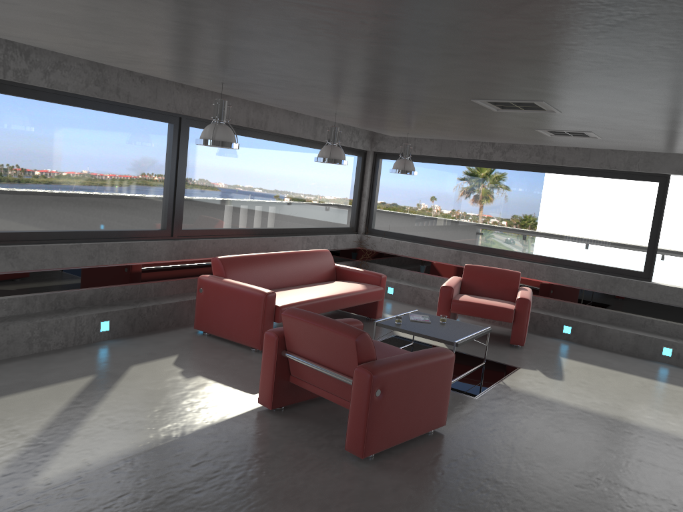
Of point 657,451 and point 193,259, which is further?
point 193,259

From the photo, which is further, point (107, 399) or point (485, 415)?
point (485, 415)

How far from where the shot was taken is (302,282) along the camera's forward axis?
7.87 meters

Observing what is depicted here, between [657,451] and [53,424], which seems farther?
[657,451]

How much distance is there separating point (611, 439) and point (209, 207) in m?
5.29

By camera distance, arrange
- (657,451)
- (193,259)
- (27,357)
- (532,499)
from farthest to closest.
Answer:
(193,259)
(27,357)
(657,451)
(532,499)

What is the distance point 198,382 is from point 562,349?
4.94m

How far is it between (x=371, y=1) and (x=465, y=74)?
1.43 meters

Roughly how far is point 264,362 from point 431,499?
67.3 inches

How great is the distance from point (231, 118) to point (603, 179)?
17.5ft

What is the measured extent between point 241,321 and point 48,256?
2.01 meters

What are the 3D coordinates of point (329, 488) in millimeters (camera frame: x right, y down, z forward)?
(-77, 1453, 3697)

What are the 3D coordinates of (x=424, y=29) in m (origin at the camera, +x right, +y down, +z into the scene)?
(0.38, -1.05, 2.73)

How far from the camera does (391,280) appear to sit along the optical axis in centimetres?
1010

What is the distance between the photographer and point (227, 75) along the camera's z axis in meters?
4.76

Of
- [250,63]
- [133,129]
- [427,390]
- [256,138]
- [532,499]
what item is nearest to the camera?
[532,499]

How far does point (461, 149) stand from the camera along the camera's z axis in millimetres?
9545

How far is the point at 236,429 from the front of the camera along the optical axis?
4378 mm

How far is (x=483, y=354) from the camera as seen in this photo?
23.6ft

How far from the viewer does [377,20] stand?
2.67 metres

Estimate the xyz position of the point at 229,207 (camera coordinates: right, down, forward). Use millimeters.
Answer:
(-1510, -654, 7996)

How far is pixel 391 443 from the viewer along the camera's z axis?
4243 mm

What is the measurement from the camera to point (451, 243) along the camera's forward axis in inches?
388
